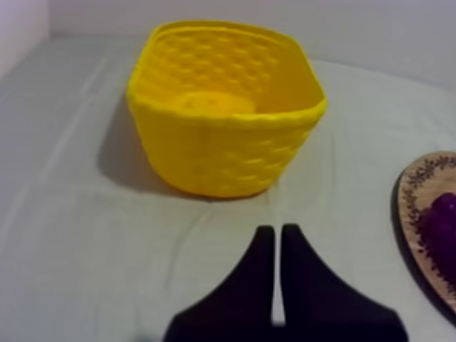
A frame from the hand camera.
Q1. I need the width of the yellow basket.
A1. 17.8 centimeters

